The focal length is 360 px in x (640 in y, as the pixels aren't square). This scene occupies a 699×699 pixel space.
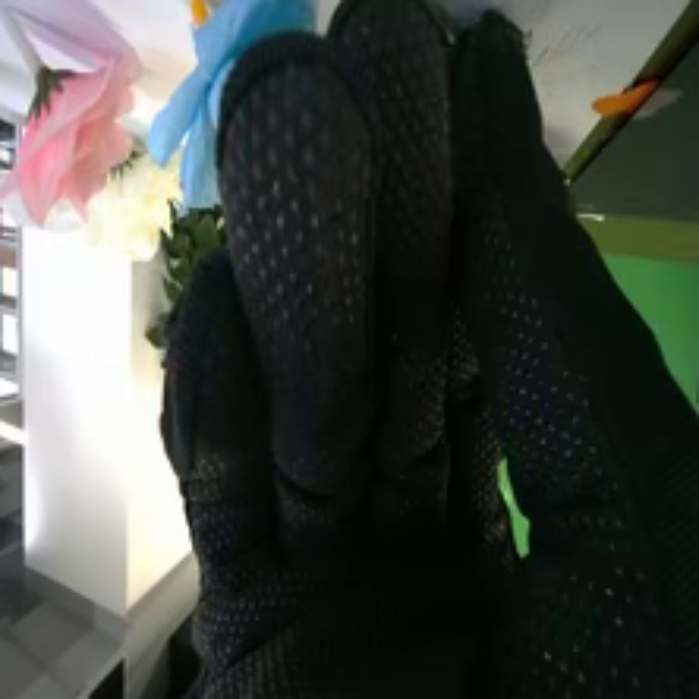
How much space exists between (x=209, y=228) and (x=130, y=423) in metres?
1.036

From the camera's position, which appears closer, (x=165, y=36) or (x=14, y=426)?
(x=165, y=36)

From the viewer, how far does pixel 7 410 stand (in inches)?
140.08

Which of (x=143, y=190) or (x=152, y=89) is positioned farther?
(x=143, y=190)

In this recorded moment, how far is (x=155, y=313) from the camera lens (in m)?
2.848

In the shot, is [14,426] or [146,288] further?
[14,426]

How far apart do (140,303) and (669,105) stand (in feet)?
10.242

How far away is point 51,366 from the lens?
2832 mm

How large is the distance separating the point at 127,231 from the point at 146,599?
3453 mm

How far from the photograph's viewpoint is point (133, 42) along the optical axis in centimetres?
11.9

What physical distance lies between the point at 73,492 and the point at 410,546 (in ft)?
11.800

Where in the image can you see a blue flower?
(247, 48)

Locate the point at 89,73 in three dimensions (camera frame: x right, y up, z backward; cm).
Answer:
(-8.6, 5.1, -11.8)

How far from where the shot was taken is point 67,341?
2781mm

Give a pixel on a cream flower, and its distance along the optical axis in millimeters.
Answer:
(140, 209), 211 millimeters

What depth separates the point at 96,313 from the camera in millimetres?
2712

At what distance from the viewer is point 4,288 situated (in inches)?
138.56

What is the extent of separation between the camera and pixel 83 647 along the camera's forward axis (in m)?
2.789

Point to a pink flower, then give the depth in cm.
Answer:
(86, 136), 11.7 cm

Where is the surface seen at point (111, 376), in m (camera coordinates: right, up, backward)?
(-1.815, -0.115, -2.714)
